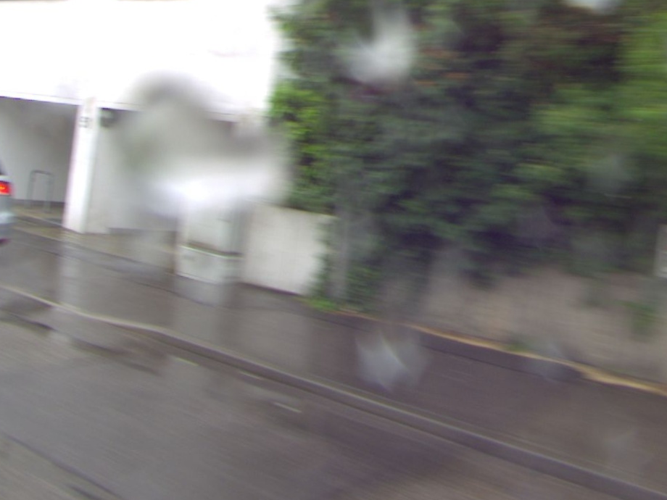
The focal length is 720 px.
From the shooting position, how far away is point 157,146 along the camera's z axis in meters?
14.0

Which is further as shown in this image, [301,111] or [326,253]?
[301,111]

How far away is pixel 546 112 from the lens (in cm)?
613

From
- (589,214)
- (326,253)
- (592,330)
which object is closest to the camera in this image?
(589,214)

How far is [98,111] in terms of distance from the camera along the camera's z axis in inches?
510

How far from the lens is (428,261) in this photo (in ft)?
25.0

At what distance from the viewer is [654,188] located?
19.1 feet

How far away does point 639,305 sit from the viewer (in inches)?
243

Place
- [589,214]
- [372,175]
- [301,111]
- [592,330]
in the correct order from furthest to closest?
[301,111] → [372,175] → [592,330] → [589,214]

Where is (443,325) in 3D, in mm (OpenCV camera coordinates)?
(1176, 760, 7554)

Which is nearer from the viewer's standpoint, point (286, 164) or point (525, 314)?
point (525, 314)

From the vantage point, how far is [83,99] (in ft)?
43.3

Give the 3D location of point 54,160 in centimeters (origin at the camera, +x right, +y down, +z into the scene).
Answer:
(-620, -197, 1688)

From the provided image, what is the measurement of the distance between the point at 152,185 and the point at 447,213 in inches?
334

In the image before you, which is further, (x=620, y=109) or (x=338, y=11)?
(x=338, y=11)

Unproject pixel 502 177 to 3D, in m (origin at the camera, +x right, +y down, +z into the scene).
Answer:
(1.62, -0.66, 6.67)

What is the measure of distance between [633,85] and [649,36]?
3.30 feet

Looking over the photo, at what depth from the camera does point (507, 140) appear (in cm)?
649

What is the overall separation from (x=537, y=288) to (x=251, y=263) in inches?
154

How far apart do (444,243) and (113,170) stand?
25.9 feet

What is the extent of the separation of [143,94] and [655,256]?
8.88m

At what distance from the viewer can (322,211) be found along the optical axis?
8.84 metres

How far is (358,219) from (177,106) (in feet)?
17.1
